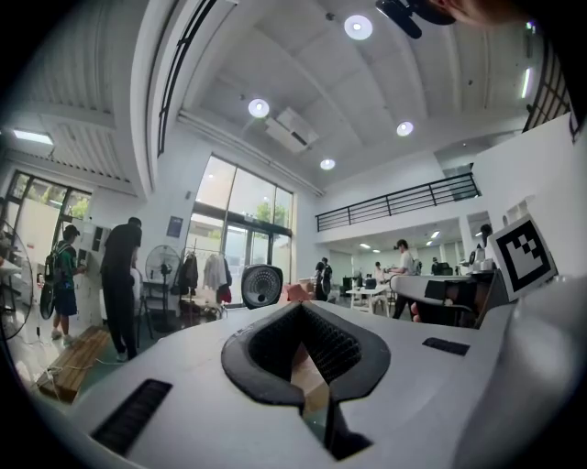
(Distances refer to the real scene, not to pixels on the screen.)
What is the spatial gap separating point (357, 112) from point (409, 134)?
2.294m

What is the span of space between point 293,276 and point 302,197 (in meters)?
3.295

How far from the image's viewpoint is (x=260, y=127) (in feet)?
12.850

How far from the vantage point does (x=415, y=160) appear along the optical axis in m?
3.833

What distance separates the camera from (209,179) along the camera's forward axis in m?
3.394

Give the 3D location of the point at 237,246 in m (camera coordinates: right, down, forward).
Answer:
(-1.769, 0.378, 3.800)

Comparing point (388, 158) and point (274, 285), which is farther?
point (388, 158)

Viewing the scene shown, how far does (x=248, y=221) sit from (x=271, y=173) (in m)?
2.048

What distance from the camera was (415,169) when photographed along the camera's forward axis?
148.85 inches

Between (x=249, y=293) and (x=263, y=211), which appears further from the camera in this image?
(x=263, y=211)

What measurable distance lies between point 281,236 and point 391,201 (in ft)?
13.571

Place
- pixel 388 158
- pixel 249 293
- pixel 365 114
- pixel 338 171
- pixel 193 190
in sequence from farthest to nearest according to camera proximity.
pixel 338 171, pixel 388 158, pixel 365 114, pixel 193 190, pixel 249 293

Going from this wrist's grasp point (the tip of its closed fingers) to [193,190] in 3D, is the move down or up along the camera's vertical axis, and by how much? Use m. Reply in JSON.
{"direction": "up", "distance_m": 1.135}

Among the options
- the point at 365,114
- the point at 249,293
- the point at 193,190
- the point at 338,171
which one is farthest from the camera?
the point at 338,171

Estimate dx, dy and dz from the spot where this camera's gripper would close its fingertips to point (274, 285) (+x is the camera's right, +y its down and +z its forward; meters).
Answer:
(-0.153, 0.261, 0.698)

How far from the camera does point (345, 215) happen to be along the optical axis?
536.4 centimetres

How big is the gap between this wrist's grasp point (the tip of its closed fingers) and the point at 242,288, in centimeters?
68.7

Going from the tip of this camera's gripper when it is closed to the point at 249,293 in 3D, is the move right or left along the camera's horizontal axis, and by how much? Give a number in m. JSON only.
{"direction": "left", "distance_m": 0.278}

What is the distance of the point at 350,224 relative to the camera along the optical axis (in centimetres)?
510.0

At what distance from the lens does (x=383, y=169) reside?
181.91 inches

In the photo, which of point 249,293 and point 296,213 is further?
point 296,213

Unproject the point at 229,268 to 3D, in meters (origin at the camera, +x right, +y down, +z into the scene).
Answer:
(-1.883, 0.964, 3.522)

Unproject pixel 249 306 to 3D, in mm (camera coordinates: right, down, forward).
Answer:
(-266, 399, 689)

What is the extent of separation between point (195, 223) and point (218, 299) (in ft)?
6.476

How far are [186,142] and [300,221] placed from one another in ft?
15.153

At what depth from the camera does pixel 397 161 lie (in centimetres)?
429.6

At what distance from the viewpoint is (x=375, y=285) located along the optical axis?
2535 mm
